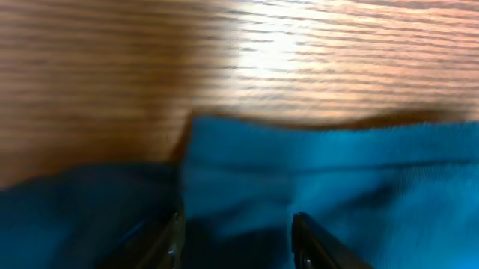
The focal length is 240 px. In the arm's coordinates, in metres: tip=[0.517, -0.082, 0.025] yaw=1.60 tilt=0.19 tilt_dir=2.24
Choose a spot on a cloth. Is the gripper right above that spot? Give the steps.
Cloth: pixel (382, 182)
Where the gripper would land: (232, 194)
Offset right in the image ≈ 0.070 m
Offset up in the image ≈ 0.005 m
Image right, in the arm's axes = (cos(yaw), sin(yaw)) = (cos(1.60), sin(1.60)) = (-0.029, 1.000)
Image up, in the arm's axes = (-sin(yaw), cos(yaw)) = (-1.000, -0.029)
Move = offset right · image right + offset up · image up = 0.070 · (-0.029, 1.000) + 0.005 · (-1.000, -0.029) = (-0.007, 0.070) m
New position = tip + move = (0.517, -0.082) + (-0.007, 0.070) = (0.510, -0.012) m
Length of the move = √((-0.007)² + 0.070²) = 0.070 m
Lined up (within 0.02 m)? 0.070 ≥ 0.02, so no
